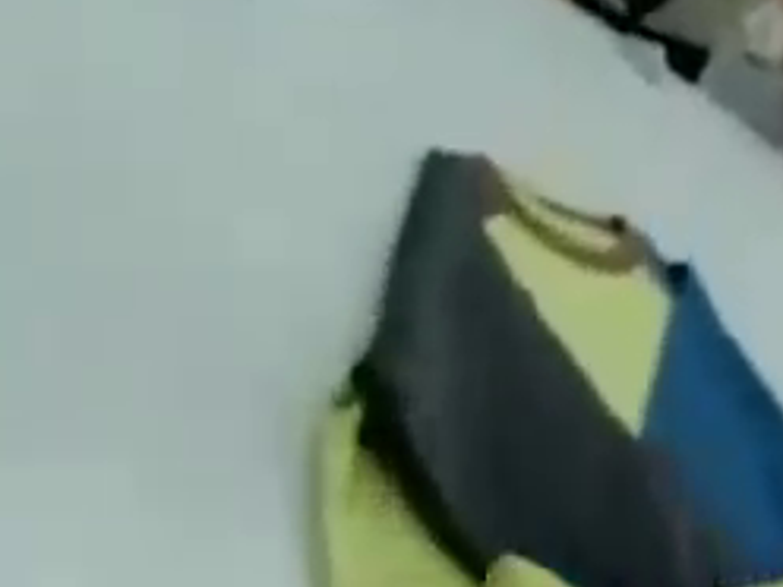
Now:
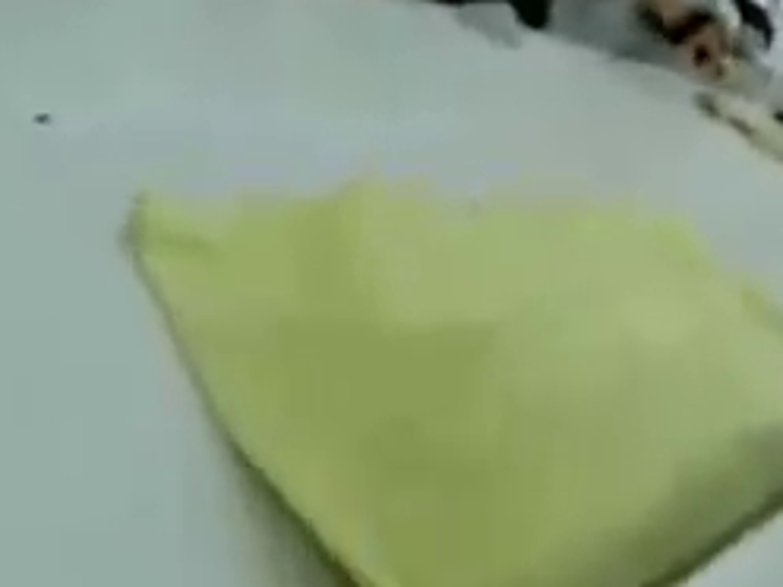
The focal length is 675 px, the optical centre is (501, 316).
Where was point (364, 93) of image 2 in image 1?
[503, 72]
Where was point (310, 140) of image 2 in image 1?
[444, 88]
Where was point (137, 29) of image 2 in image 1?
out of view
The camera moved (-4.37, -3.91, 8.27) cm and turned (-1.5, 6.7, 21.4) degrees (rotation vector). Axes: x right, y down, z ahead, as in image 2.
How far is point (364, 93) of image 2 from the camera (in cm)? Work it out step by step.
Same point in image 1: (503, 72)
Lens distortion: too large to triangulate
Depth by eye ≈ 47.8 cm
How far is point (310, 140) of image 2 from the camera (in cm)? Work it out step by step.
Same point in image 1: (444, 88)
Lens distortion: too large to triangulate
Depth by eye ≈ 36.4 cm
